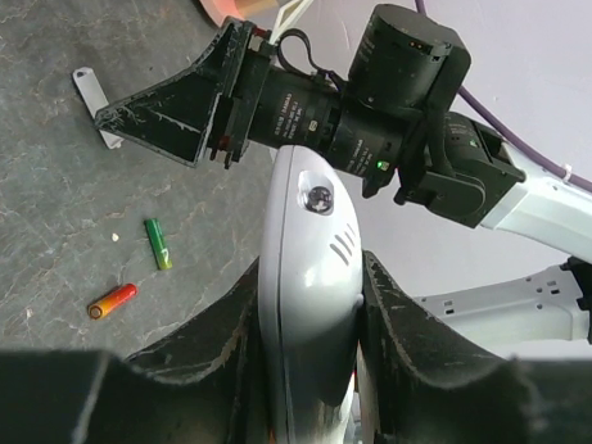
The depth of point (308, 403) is 10.9 cm.
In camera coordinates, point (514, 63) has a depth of 75.4 cm.
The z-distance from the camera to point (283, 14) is 32.9 cm.
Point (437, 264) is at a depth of 83.4 cm.
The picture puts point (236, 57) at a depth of 31.4 cm.
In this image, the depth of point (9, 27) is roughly 31.6 cm.
